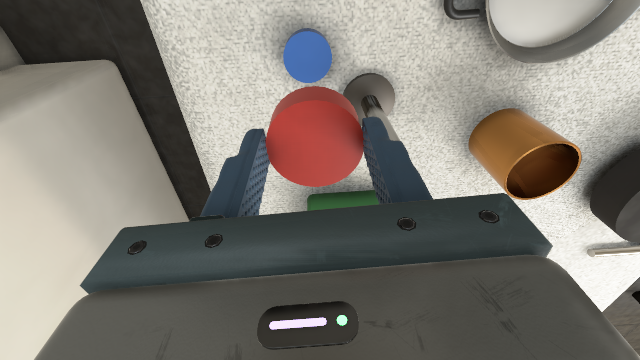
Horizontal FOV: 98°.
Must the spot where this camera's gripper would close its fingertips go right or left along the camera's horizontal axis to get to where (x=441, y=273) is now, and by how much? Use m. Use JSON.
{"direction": "right", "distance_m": 0.029}

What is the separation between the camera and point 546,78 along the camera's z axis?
368 millimetres

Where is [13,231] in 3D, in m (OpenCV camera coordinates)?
(-0.673, 0.113, 0.612)

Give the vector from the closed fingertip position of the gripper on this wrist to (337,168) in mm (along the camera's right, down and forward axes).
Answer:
(14, 17, 5)

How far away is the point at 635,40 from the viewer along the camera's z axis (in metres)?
0.344

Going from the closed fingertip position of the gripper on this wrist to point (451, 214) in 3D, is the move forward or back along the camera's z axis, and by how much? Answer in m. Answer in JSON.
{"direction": "back", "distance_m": 0.089}

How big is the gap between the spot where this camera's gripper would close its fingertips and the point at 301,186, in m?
0.301

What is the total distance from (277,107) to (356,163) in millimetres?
56

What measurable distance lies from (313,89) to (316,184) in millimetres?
56

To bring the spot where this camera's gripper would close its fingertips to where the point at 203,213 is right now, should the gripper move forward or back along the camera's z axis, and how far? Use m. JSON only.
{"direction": "back", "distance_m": 0.060}

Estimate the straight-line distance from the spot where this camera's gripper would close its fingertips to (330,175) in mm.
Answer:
25

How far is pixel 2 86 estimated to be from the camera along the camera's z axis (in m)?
0.745

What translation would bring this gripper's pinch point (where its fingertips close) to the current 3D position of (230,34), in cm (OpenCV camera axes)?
(-10.0, -14.4, 16.0)

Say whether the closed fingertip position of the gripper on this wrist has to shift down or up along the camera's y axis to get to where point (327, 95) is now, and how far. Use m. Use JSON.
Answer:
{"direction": "up", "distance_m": 0.021}

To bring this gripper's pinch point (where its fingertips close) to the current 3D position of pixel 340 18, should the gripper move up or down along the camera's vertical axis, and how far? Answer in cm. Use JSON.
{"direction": "up", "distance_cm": 15.9}

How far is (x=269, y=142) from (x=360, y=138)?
0.167 feet

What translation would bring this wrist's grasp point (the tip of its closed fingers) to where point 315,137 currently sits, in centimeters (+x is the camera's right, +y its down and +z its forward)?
(0.1, 0.1, -0.8)

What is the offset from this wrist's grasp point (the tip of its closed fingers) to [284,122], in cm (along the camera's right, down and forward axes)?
(-1.6, -0.6, -1.3)

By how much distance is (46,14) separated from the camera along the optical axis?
0.890m

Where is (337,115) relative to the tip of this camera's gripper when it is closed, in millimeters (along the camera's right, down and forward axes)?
(12, -10, -15)
